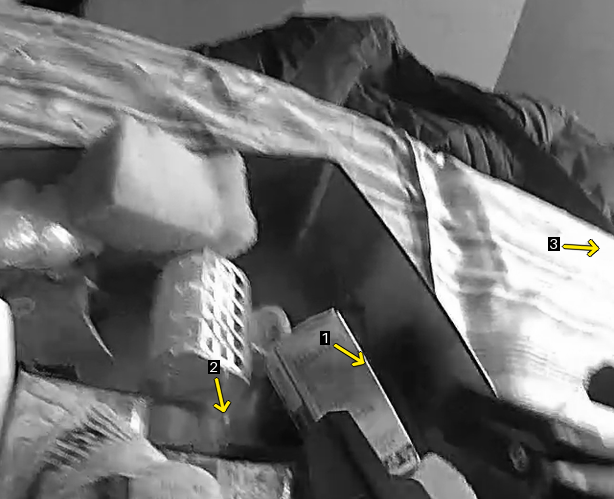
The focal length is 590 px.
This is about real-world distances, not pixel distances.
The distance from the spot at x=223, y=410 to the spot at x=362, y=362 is 6.7cm.
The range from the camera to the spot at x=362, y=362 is 22.9cm.
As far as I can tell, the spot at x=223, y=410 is 25.0cm from the camera.
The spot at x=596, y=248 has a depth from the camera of 55.1cm.
